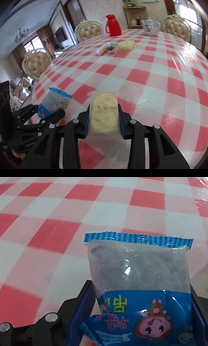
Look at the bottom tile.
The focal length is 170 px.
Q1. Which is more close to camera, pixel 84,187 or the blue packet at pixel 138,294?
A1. blue packet at pixel 138,294

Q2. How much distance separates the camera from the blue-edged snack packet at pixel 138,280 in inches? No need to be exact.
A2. 4

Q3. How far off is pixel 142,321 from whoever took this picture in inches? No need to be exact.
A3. 3

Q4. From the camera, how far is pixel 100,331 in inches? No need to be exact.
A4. 3

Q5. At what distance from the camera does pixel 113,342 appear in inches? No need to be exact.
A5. 3

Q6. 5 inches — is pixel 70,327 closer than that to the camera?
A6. Yep

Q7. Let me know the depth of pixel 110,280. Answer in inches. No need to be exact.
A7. 4

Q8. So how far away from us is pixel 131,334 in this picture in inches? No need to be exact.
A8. 3

